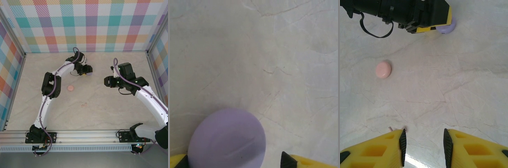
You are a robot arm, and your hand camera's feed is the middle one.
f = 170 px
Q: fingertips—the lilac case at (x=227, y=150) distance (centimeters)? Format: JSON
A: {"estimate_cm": 1.5}
